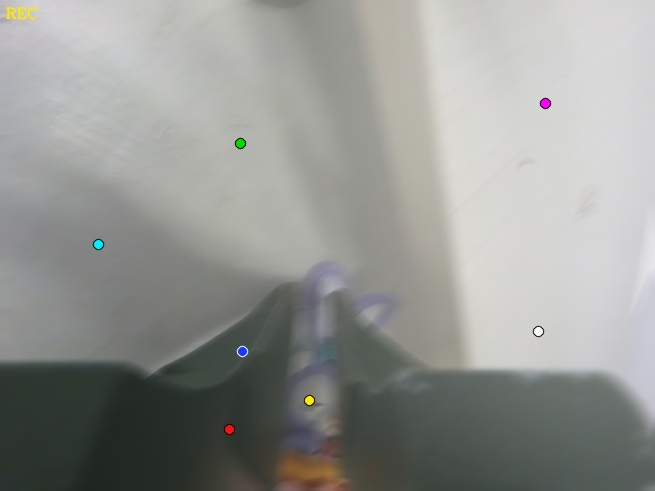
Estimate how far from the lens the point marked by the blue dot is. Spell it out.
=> Nine centimetres.
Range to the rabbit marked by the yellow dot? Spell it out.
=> Fifteen centimetres.
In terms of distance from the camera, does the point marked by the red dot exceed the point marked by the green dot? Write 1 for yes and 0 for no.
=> 0
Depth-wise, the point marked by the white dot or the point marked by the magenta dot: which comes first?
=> The point marked by the magenta dot.
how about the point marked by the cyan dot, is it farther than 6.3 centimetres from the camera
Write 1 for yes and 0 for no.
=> 1
